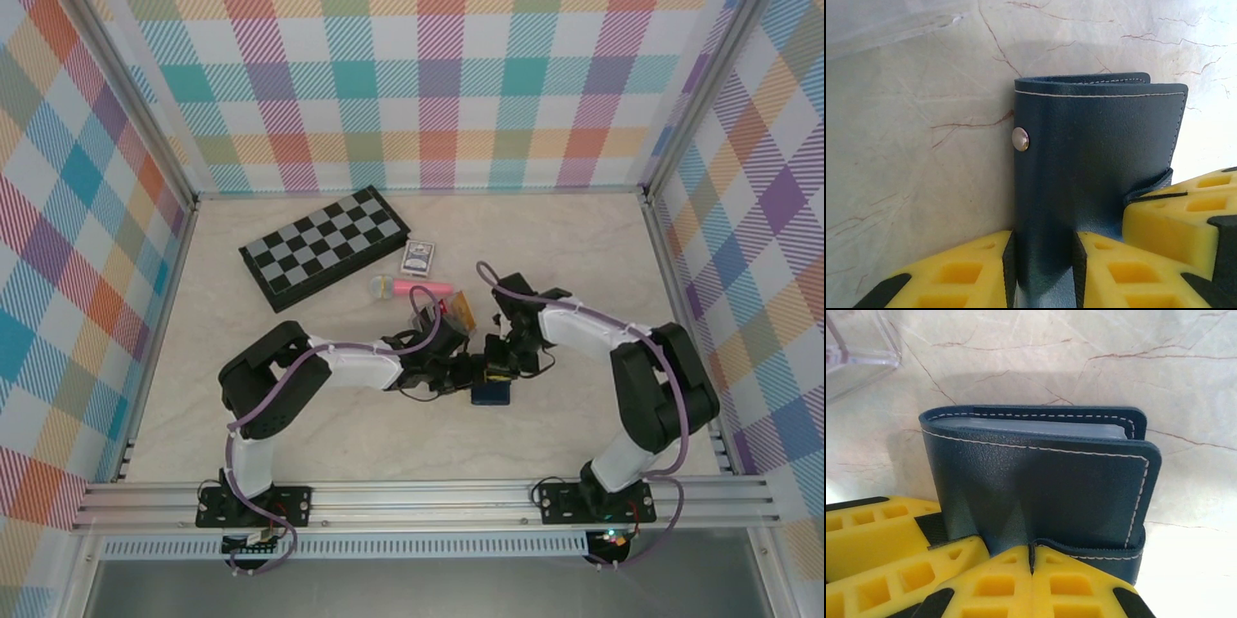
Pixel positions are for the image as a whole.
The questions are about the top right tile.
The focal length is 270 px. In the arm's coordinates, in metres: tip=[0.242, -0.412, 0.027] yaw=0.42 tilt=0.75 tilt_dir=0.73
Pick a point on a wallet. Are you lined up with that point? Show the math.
Wallet: at (1101, 149)
Going straight down, the gripper lands at: (1044, 245)
Offset right in the image: about 0.014 m
Offset up in the image: about 0.034 m
Image right, in the arm's axes = (cos(yaw), sin(yaw)) = (cos(0.42), sin(0.42)) = (0.913, 0.408)
Image up, in the arm's axes = (-sin(yaw), cos(yaw)) = (-0.408, 0.913)
Move = offset right * image right + offset up * image up = 0.014 * (0.913, 0.408) + 0.034 * (-0.408, 0.913) = (-0.001, 0.037) m
Target = tip + move = (0.242, -0.412) + (-0.001, 0.037) = (0.241, -0.375) m
Length of the move = sqrt((-0.001)^2 + 0.037^2) = 0.037 m
Lined up (within 0.02 m)? 0.037 >= 0.02, so no
